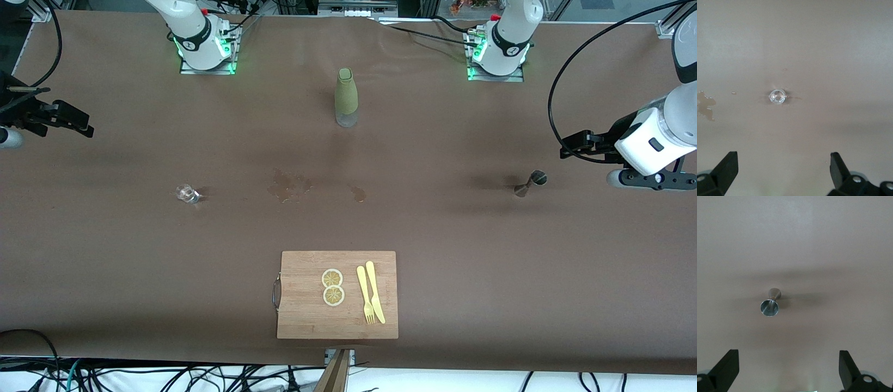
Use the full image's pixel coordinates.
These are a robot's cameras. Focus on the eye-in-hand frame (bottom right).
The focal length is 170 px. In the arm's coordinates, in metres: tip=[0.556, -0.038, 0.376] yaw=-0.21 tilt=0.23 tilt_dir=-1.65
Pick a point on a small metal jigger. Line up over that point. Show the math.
Small metal jigger: pixel (770, 303)
Going straight down, the gripper lands at: (793, 270)
Offset right in the image ≈ -0.061 m
Offset up in the image ≈ -0.067 m
Image right, in the arm's axes = (cos(yaw), sin(yaw)) = (cos(-0.21), sin(-0.21)) = (0.978, -0.208)
Image up, in the arm's axes = (-sin(yaw), cos(yaw)) = (0.208, 0.978)
Move = offset right * image right + offset up * image up = -0.061 * (0.978, -0.208) + (-0.067) * (0.208, 0.978) = (-0.074, -0.053) m
Goal = tip + move = (0.556, -0.038) + (-0.074, -0.053) = (0.482, -0.091) m
Distance to move = sqrt((-0.074)^2 + (-0.053)^2) = 0.091 m
Lined up before the move (within 0.02 m)? 0.091 >= 0.02, so no
